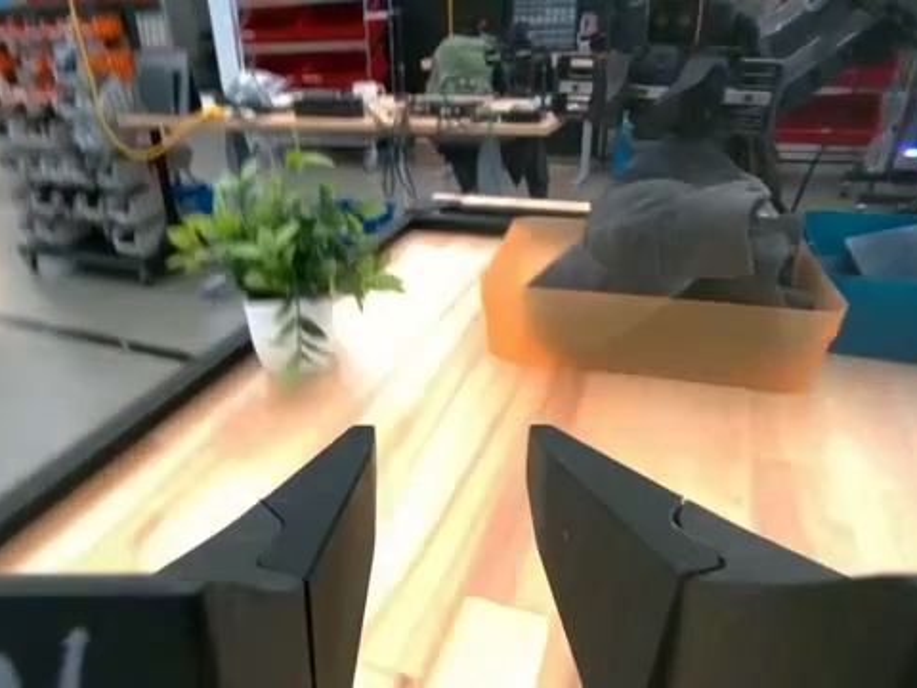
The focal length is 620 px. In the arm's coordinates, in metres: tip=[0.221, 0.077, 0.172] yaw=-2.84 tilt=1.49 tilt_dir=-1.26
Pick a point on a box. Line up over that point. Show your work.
Box: at (642, 335)
Spot straight below the gripper: below the picture
Gap right in the picture ≈ 0.165 m
Gap up in the picture ≈ 0.332 m
Picture right, in the arm's axes = (cos(yaw), sin(yaw)) = (cos(-2.84), sin(-2.84)) = (-0.955, -0.297)
Picture up, in the arm's axes = (-sin(yaw), cos(yaw)) = (0.297, -0.955)
Move = gap right × picture right + gap up × picture up = 0.165 × (-0.955, -0.297) + 0.332 × (0.297, -0.955) = (-0.059, -0.366) m
New position = tip + move = (0.221, 0.077) + (-0.059, -0.366) = (0.162, -0.289) m
Distance to move = √((-0.059)² + (-0.366)²) = 0.371 m
Lined up before moving (within 0.02 m)? 0.371 ≥ 0.02, so no
